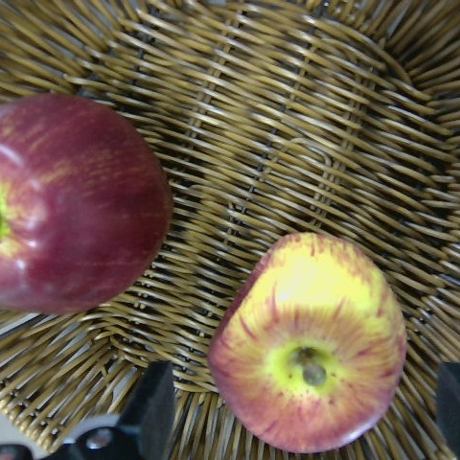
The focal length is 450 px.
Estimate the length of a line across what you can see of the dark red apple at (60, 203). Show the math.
Physical size: about 7.1 cm
Edge pixels: (60, 95), (60, 313)
Apparent size = 313 - 95 = 218 px
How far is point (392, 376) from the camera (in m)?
0.145
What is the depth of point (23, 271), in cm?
12.6
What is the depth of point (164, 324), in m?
0.222
